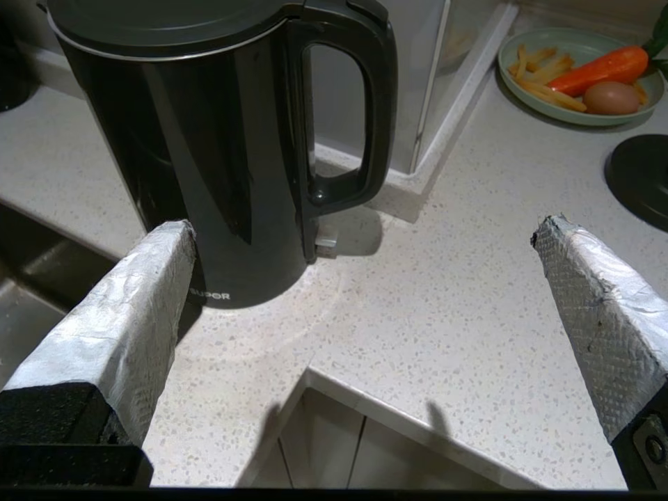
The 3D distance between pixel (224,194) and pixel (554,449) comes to 29 cm.
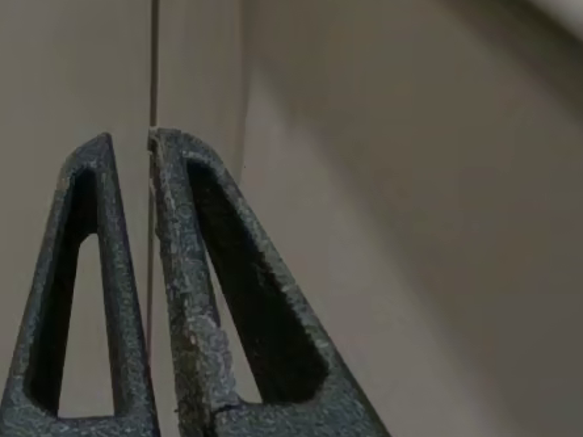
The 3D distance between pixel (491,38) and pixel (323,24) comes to 10 cm.
